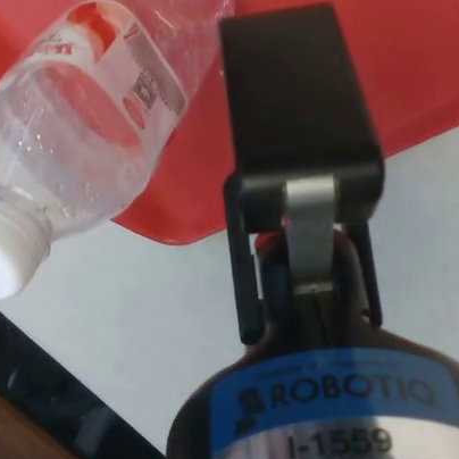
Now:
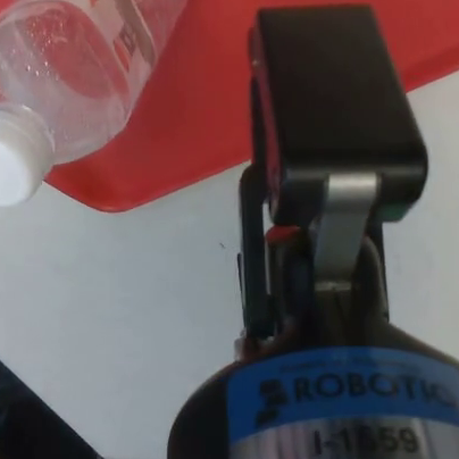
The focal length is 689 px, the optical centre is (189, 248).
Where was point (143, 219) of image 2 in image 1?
[211, 250]
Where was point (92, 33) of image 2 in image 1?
[95, 94]
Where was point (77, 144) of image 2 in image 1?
[83, 219]
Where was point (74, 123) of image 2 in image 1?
[75, 198]
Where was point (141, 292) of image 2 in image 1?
[215, 322]
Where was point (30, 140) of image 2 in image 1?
[14, 230]
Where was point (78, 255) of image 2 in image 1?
[149, 285]
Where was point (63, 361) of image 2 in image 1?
[144, 388]
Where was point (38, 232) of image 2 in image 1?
[106, 263]
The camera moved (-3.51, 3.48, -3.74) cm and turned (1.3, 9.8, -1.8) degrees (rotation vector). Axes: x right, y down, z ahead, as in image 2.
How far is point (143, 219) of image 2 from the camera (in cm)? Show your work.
Match in image 1: (211, 250)
Lens distortion: small
Without the rotation = (211, 250) rotated by (-1.3, -9.8, 1.8) degrees = (92, 265)
Disparity in x = 92 − 143 = -51 px
Pixels from centre = 92 − 189 = -97 px
Depth = (focal length × move right − pixels from centre × move ahead) / disparity = (689 × (-3.51) − (-97) × (-3.74)) / (-51) = (-2418.39 − 362.78) / (-51) = -2781.17 / (-51) = 54.5 cm
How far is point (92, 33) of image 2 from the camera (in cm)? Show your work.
Match in image 1: (95, 94)
Lens distortion: small
Without the rotation = (95, 94) rotated by (-1.3, -9.8, 1.8) degrees = (-23, 100)
Disparity in x = -23 − 92 = -115 px
Pixels from centre = -23 − 189 = -212 px
Depth = (focal length × move right − pixels from centre × move ahead) / disparity = (689 × (-3.51) − (-212) × (-3.74)) / (-115) = (-2418.39 − 792.88) / (-115) = -3211.27 / (-115) = 27.9 cm
